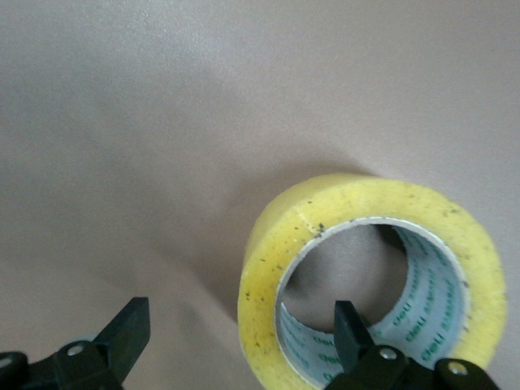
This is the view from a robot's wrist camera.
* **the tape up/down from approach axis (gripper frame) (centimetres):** up 1.6
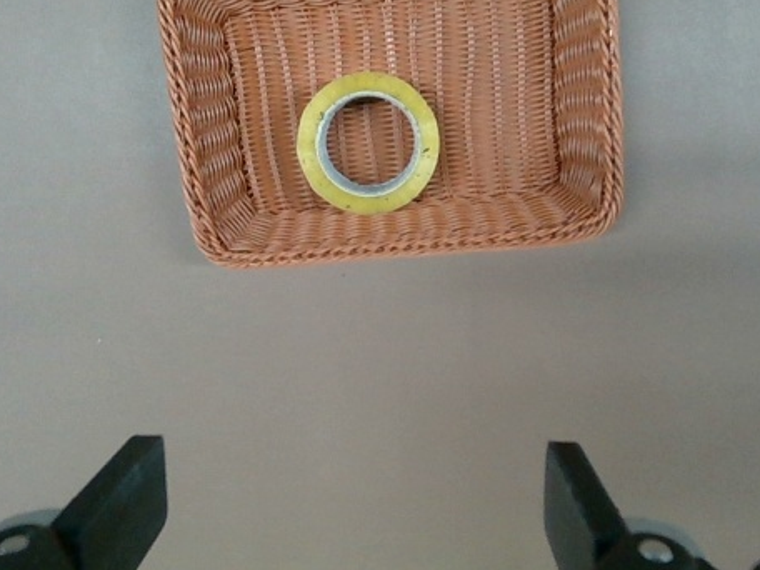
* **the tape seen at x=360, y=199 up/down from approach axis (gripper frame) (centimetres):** up 5.7
